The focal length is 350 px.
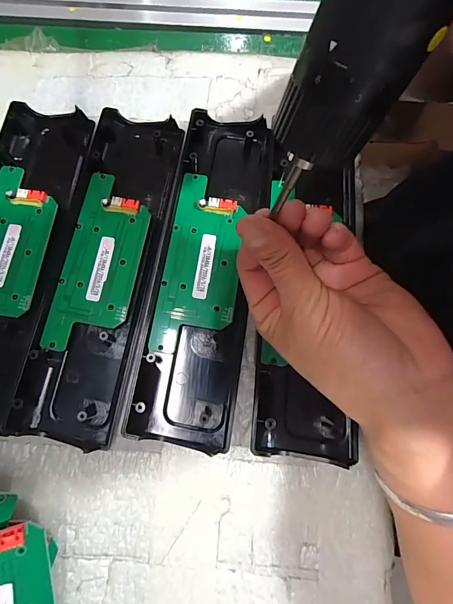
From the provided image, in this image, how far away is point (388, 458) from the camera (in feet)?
0.557

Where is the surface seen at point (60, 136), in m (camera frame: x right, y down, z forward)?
(-0.141, -0.141, 0.271)

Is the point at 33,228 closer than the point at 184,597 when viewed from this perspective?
No

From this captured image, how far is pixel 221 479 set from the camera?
238mm

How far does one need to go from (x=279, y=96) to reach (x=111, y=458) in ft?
1.040

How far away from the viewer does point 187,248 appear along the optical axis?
0.256 metres

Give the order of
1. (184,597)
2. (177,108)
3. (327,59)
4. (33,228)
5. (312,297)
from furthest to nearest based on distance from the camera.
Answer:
(177,108) → (33,228) → (184,597) → (312,297) → (327,59)

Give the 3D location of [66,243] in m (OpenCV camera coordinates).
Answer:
(-0.120, -0.045, 0.248)

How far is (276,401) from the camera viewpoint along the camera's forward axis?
25.1cm

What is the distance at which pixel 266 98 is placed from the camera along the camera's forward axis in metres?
0.299

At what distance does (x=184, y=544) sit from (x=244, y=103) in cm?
33.3

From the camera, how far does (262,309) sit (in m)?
0.197

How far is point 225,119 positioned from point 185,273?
5.78 inches

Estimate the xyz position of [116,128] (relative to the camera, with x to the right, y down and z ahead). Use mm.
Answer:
(-93, -148, 274)

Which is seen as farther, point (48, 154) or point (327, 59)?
point (48, 154)

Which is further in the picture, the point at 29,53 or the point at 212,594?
the point at 29,53

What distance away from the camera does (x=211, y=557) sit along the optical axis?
0.758ft

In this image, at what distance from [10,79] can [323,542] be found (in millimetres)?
431

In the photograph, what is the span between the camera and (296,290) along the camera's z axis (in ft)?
0.531

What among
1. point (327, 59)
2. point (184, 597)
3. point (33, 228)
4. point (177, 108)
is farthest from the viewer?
point (177, 108)

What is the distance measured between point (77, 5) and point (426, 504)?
473 millimetres

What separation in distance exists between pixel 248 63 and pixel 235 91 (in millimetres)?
34

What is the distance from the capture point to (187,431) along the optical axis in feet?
0.779
